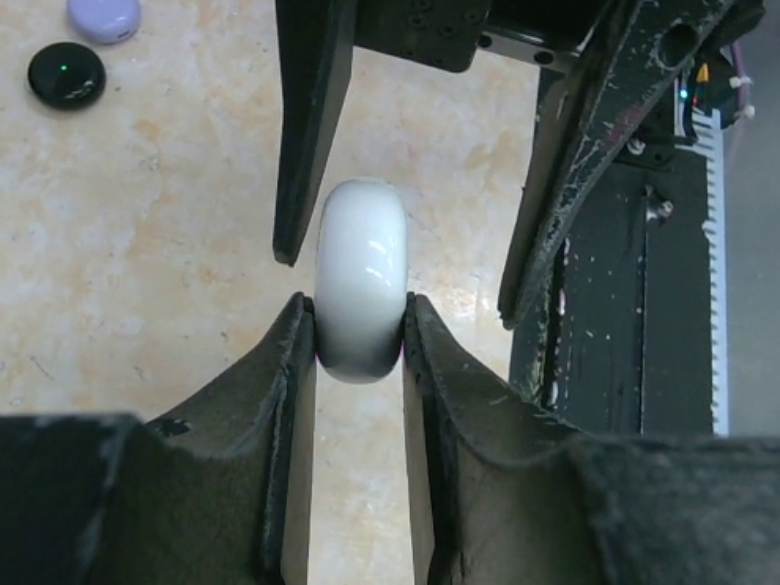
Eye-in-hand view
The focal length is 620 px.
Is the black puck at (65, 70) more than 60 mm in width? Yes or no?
no
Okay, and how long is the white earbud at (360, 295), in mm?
approximately 46 mm
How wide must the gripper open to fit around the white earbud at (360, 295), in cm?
approximately 1.9 cm
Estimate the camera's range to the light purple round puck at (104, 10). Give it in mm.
approximately 426 mm
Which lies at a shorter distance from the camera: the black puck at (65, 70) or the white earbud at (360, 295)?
the white earbud
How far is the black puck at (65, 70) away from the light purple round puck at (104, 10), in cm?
approximately 5.5 cm
